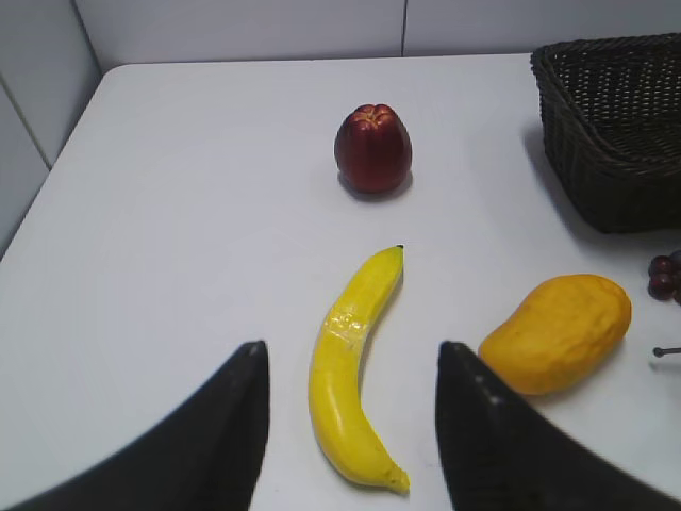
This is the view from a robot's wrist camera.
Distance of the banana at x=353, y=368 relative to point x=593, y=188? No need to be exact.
About 252mm.
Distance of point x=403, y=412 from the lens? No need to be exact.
Approximately 353mm.
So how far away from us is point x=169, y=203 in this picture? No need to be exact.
Close to 498mm.
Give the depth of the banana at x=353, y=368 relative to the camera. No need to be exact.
Around 348mm.
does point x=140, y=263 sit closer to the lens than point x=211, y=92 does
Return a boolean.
true
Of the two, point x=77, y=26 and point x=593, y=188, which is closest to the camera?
Point x=593, y=188 is the nearer one.
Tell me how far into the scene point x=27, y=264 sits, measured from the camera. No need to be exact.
I'd estimate 448mm.
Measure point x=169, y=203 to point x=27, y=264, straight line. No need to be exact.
Approximately 127mm.
